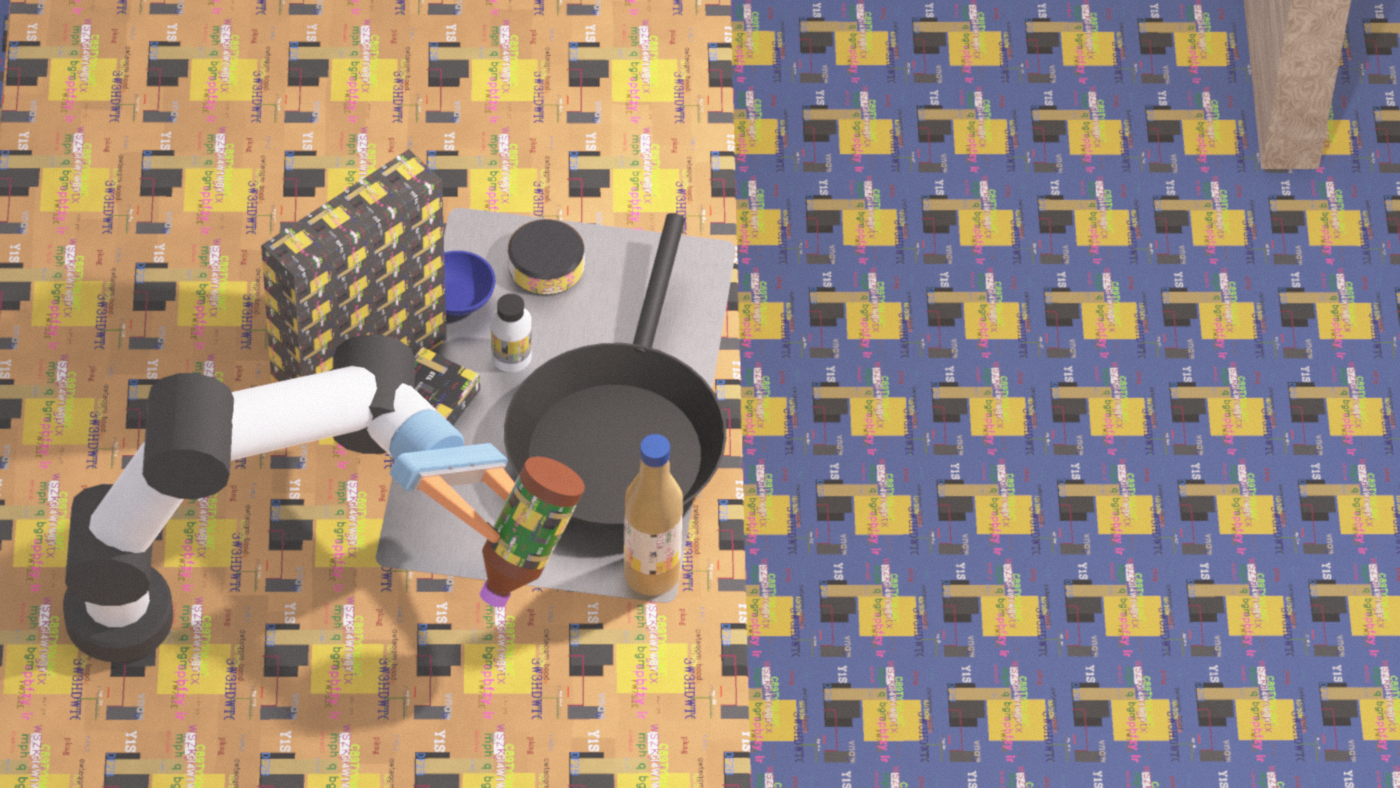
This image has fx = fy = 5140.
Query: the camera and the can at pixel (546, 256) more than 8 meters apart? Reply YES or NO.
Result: NO
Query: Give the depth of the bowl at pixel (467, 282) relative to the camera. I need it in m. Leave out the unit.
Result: 5.68
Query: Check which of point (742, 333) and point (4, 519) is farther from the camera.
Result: point (742, 333)
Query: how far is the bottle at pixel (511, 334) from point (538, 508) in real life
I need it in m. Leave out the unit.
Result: 0.37
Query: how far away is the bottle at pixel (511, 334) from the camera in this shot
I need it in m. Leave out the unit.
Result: 5.56
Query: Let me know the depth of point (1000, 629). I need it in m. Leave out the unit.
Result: 6.56
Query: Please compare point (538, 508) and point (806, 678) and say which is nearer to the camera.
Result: point (538, 508)
